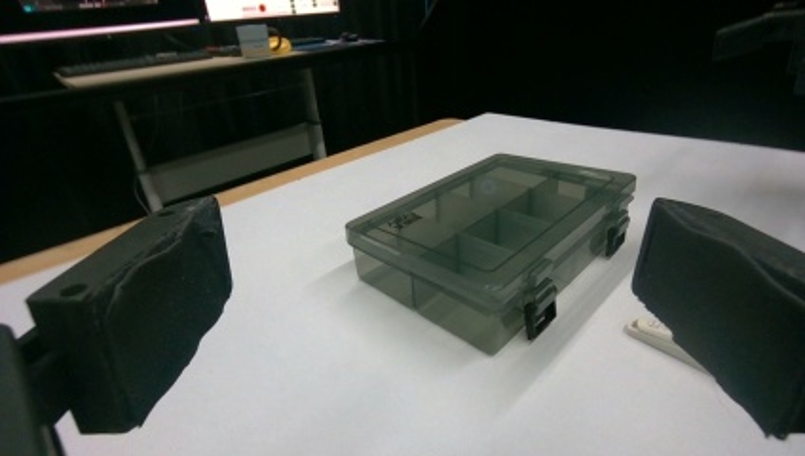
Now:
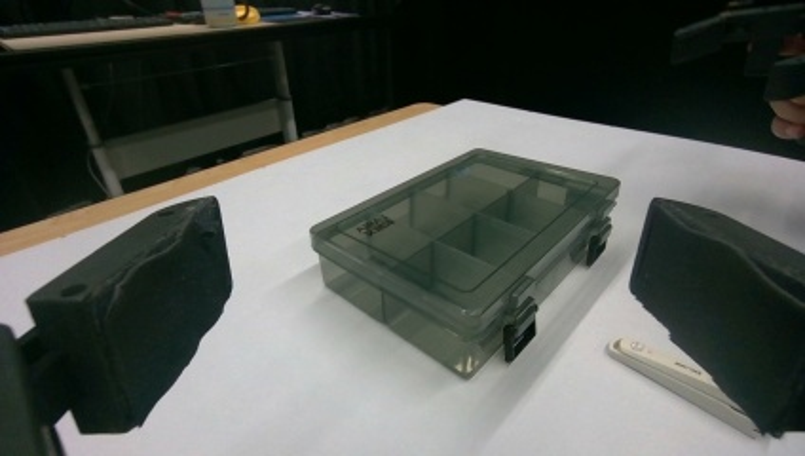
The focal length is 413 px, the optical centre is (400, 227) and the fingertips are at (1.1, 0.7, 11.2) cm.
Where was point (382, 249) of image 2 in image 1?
[412, 240]
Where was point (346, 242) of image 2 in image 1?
[380, 235]
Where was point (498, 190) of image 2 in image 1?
[519, 189]
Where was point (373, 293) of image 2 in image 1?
[403, 281]
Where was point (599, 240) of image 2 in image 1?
[616, 231]
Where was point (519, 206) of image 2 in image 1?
[539, 202]
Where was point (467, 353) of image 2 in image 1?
[491, 332]
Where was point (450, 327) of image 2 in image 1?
[474, 305]
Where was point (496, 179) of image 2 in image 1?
[517, 180]
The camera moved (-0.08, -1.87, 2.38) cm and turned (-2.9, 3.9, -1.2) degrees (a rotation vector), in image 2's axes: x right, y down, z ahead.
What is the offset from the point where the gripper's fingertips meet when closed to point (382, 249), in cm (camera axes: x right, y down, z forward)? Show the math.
In image 1: (412, 240)
Lens distortion: small
Without the rotation = (412, 240) rotated by (2.9, -3.9, 1.2) degrees = (384, 219)
Shift in y = 219 − 249 = -30 px
Pixels from centre = 219 − 227 = -8 px
Depth = (focal length × move down − pixels from centre × move ahead) ÷ shift = (413 × (-1.87) − (-8) × 2.38) ÷ (-30) = (-772.31 − (-19.04)) ÷ (-30) = -753.27 ÷ (-30) = 25.1 cm
Right of the camera = (x − centre x) × depth ÷ focal length = (382 − 400) × 25.1 ÷ 413 = -1.1 cm
Down from the camera = (y − centre y) × depth ÷ focal length = (249 − 227) × 25.1 ÷ 413 = 1.3 cm
Offset = (right, down, depth) − fingertips = (-1.1, 1.3, 25.1) − (1.1, 0.7, 11.2) = (-2.2, 0.6, 13.9) cm
Would the fingertips close on that exact spot? no
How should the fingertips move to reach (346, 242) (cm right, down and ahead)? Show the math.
In image 1: (380, 235)
Lens distortion: small
Without the rotation = (380, 235) rotated by (2.9, -3.9, 1.2) degrees = (352, 213)
Shift in y = 213 − 242 = -29 px
Pixels from centre = 213 − 227 = -14 px
Depth = (focal length × move down − pixels from centre × move ahead) ÷ shift = (413 × (-1.87) − (-14) × 2.38) ÷ (-29) = (-772.31 − (-33.32)) ÷ (-29) = -738.99 ÷ (-29) = 25.5 cm
Right of the camera = (x − centre x) × depth ÷ focal length = (346 − 400) × 25.5 ÷ 413 = -3.3 cm
Down from the camera = (y − centre y) × depth ÷ focal length = (242 − 227) × 25.5 ÷ 413 = 0.9 cm
Offset = (right, down, depth) − fingertips = (-3.3, 0.9, 25.5) − (1.1, 0.7, 11.2) = (-4.4, 0.2, 14.3) cm
Would the fingertips close on that exact spot? no
